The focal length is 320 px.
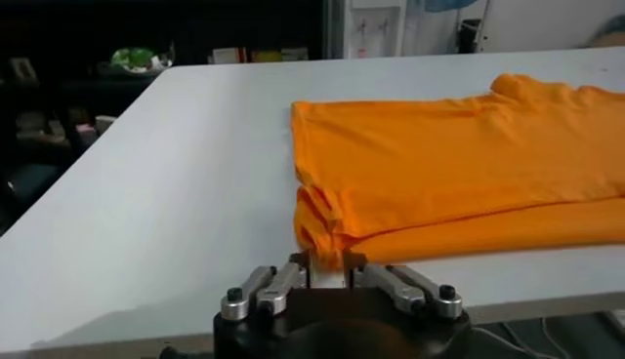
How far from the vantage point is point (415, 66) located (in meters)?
0.65

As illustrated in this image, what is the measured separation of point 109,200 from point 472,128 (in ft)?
1.42

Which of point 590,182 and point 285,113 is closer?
point 590,182

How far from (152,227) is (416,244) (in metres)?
0.23

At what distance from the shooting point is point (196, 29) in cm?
174.2

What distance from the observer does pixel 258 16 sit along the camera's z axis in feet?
5.66

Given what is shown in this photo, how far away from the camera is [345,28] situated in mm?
1490

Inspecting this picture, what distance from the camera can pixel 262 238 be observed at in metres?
0.27

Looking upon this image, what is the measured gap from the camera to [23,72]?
64.98 inches

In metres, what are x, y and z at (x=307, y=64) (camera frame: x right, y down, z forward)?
(-0.012, -0.248, 0.666)

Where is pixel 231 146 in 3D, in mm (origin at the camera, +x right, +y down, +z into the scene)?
(-100, -47, 399)

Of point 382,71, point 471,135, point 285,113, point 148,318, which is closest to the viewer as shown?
point 148,318

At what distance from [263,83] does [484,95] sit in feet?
1.23

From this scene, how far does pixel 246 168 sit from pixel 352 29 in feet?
4.48

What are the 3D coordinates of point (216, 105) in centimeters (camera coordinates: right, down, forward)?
(-15.2, -12.4, 50.7)

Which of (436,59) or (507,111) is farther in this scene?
(436,59)

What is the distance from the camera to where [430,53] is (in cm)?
195.0

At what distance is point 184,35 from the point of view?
1.75m

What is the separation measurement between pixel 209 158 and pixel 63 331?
216 mm

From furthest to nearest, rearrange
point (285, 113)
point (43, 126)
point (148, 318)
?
point (43, 126) → point (285, 113) → point (148, 318)

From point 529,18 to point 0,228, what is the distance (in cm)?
295.4

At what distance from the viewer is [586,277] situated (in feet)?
0.79

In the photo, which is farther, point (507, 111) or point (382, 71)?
point (382, 71)
